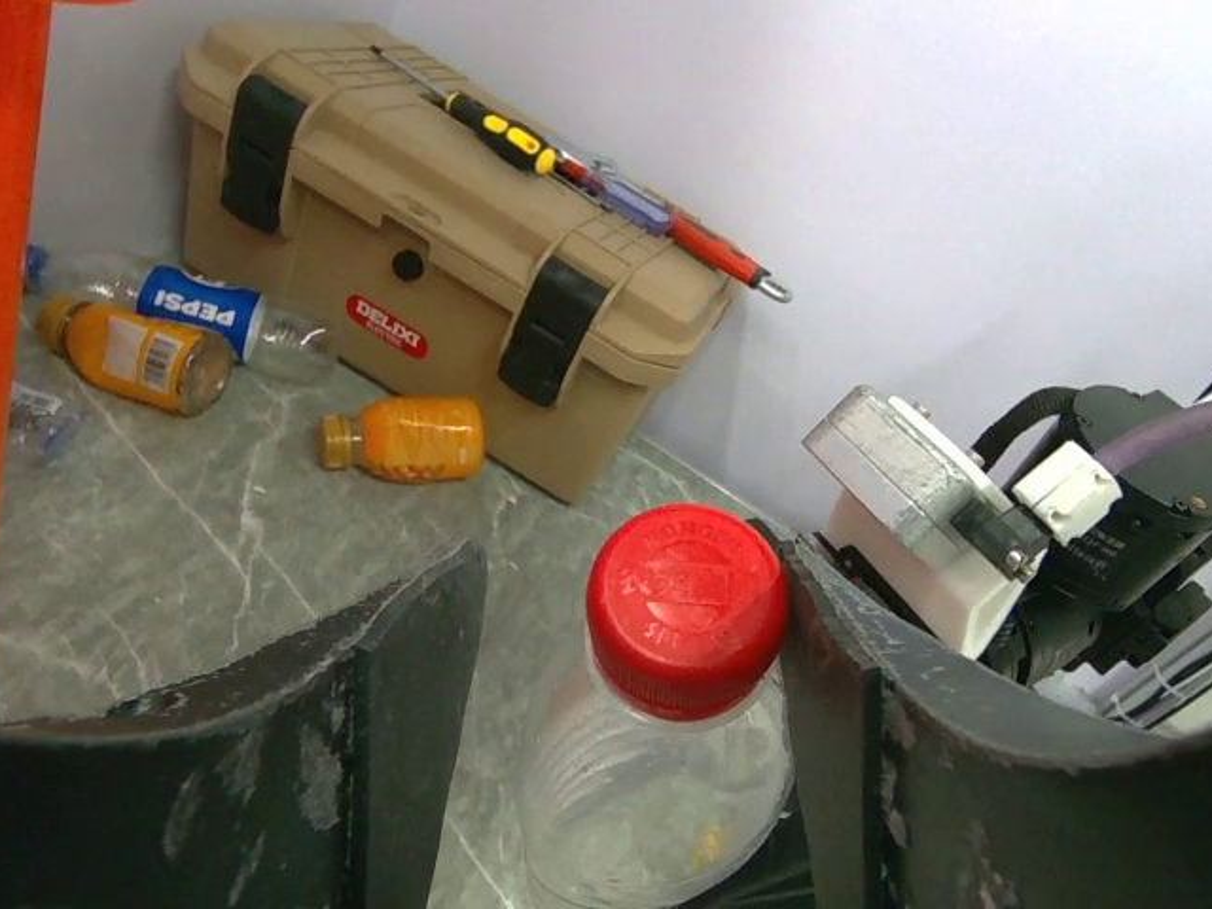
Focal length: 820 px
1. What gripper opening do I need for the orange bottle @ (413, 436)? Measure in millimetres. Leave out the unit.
65
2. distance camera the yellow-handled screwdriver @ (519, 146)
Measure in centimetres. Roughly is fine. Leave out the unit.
63
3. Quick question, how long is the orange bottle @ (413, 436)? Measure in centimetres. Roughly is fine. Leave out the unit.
12
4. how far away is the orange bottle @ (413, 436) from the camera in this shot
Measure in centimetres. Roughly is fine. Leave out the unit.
61
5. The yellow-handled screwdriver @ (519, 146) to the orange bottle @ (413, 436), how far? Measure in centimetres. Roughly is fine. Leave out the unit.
24
